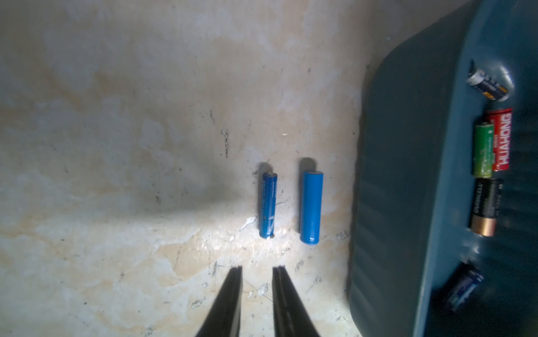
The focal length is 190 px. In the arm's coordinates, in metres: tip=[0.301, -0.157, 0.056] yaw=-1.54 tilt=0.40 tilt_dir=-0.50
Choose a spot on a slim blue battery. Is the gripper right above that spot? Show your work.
Slim blue battery: at (268, 204)
Spot straight below the gripper: (251, 235)
Offset right in the picture ≈ 0.011 m
Offset up in the picture ≈ 0.024 m
Picture right, in the arm's axes = (cos(yaw), sin(yaw)) = (cos(-1.54), sin(-1.54)) = (0.031, -1.000)
Picture up, in the arm's axes = (-sin(yaw), cos(yaw)) = (1.000, 0.031)
Move = offset right × picture right + offset up × picture up = 0.011 × (0.031, -1.000) + 0.024 × (1.000, 0.031) = (0.024, -0.010) m
New position = tip + move = (0.301, -0.157) + (0.024, -0.010) = (0.325, -0.167) m
Length of the move = √(0.024² + (-0.010)²) = 0.026 m
Lined up (within 0.02 m)? 0.026 ≥ 0.02, so no
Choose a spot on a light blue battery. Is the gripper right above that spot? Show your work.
Light blue battery: at (311, 207)
Spot straight below the gripper: (251, 235)
Offset right in the picture ≈ 0.041 m
Offset up in the picture ≈ 0.021 m
Picture right, in the arm's axes = (cos(yaw), sin(yaw)) = (cos(-1.54), sin(-1.54)) = (0.031, -1.000)
Picture up, in the arm's axes = (-sin(yaw), cos(yaw)) = (1.000, 0.031)
Move = offset right × picture right + offset up × picture up = 0.041 × (0.031, -1.000) + 0.021 × (1.000, 0.031) = (0.022, -0.040) m
New position = tip + move = (0.301, -0.157) + (0.022, -0.040) = (0.323, -0.197) m
Length of the move = √(0.022² + (-0.040)²) = 0.046 m
Lined up (within 0.02 m)? 0.046 ≥ 0.02, so no
